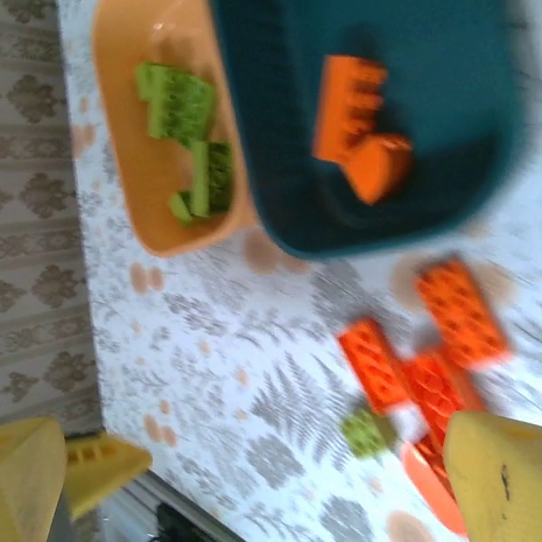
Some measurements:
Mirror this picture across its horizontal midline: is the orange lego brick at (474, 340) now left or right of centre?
Right.
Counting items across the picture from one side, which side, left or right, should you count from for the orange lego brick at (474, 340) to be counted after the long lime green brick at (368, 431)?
Left.
